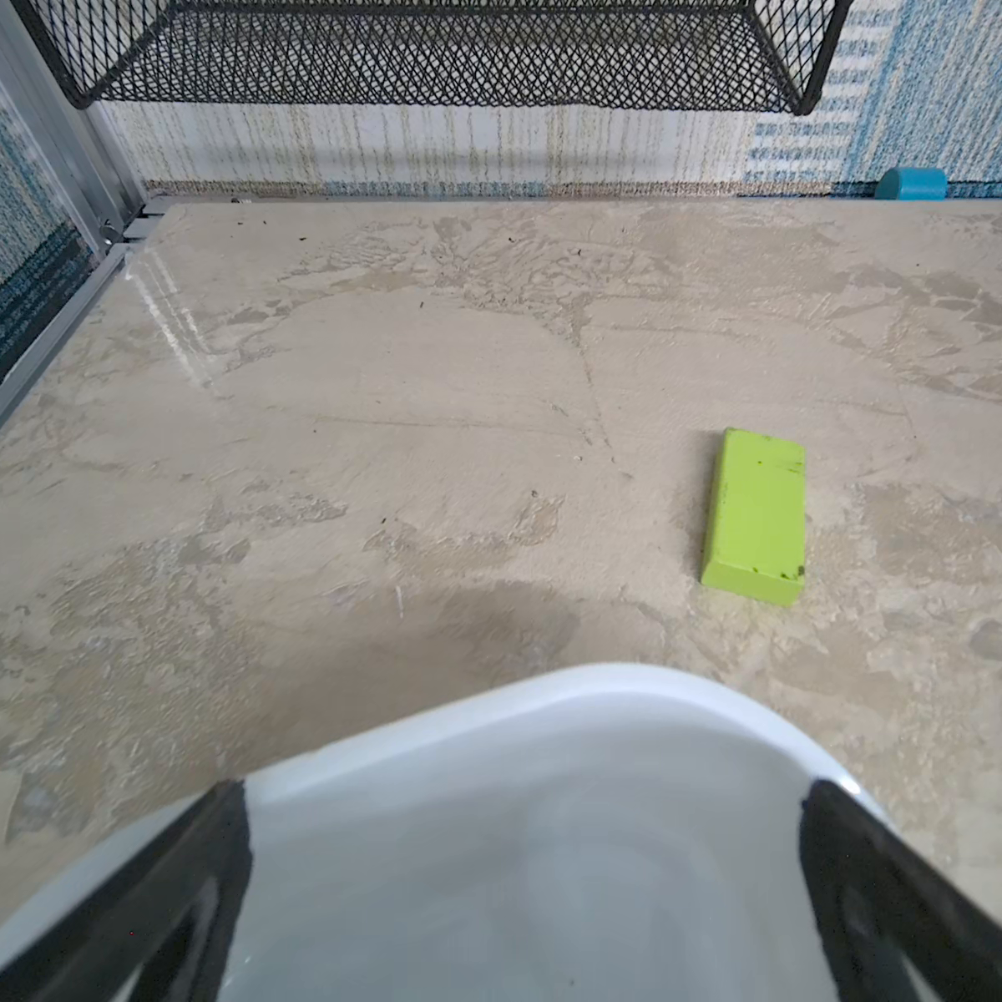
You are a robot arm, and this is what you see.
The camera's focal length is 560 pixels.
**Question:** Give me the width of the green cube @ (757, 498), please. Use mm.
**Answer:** 30 mm

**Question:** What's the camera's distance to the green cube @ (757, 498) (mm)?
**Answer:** 192 mm

